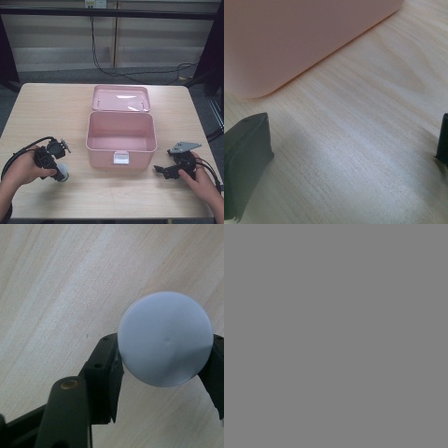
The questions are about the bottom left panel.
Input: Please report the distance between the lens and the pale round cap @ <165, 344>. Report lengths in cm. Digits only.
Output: 8.4
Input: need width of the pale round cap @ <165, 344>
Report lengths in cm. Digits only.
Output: 4.1
